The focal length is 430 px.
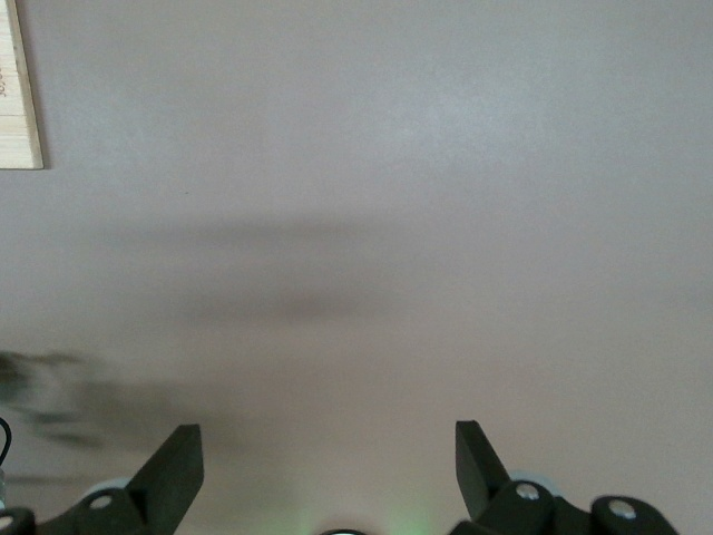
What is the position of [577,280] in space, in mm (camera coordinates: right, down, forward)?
(285, 14, 560)

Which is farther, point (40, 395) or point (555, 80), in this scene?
point (40, 395)

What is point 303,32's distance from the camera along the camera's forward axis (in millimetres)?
503

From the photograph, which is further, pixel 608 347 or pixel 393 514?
pixel 393 514

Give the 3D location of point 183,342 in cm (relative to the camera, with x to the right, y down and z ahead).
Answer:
(-24.8, 10.4, 60.6)

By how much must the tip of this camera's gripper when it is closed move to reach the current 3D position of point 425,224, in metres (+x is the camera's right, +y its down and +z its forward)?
(0.095, -0.117, 0.388)

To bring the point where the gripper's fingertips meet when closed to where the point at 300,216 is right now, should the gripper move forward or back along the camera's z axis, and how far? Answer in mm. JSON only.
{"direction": "forward", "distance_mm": 392}

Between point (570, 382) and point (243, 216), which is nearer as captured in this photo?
point (243, 216)

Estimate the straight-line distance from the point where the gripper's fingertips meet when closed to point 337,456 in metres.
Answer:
0.525

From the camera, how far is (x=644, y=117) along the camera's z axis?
0.509 meters

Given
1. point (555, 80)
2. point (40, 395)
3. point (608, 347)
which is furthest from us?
point (40, 395)

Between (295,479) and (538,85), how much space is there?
2.092 ft

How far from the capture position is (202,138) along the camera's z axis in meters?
0.537

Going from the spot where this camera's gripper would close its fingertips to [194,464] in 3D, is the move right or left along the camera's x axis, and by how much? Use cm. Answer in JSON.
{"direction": "left", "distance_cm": 4.4}

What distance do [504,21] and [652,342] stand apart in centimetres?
45.4

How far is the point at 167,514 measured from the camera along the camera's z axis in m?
0.122

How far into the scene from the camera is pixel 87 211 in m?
0.566

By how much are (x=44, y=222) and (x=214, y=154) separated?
0.839 feet

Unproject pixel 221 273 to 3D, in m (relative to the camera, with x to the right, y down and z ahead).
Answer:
(-0.186, 0.006, 0.579)

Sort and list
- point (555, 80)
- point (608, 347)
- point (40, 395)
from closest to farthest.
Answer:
point (555, 80)
point (608, 347)
point (40, 395)

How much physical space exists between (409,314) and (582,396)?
271 mm

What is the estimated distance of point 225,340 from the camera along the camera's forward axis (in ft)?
1.977

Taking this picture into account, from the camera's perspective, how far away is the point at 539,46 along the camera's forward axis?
1.625 ft

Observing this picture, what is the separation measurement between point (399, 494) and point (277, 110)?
573mm

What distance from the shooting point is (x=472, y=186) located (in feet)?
1.763

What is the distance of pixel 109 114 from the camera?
0.535m

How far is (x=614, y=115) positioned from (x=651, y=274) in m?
0.209
